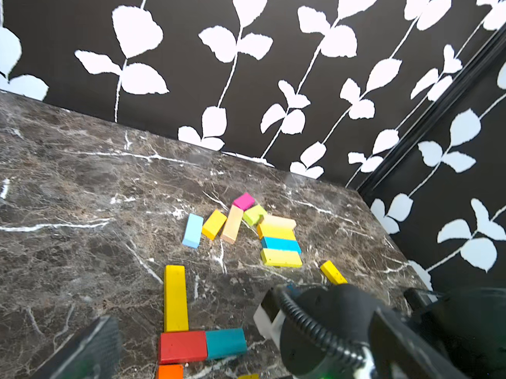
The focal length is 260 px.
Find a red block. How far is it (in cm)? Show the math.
Position in the image: (183, 346)
Opposite edges: (159, 348), (206, 345)
Apparent size = sqrt((206 - 159)^2 + (348 - 345)^2) = 47 px
Actual size ≈ 5.9 cm
Distance from the camera = focal length * actual size / apparent size = 260 * 5.9 / 47 = 32.6 cm
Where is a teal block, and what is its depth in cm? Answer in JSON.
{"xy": [225, 342], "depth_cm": 35.6}
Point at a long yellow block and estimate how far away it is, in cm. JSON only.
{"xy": [217, 218], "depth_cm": 52.3}
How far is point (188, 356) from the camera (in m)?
0.322
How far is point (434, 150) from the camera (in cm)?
84.5
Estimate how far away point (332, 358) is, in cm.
14.8
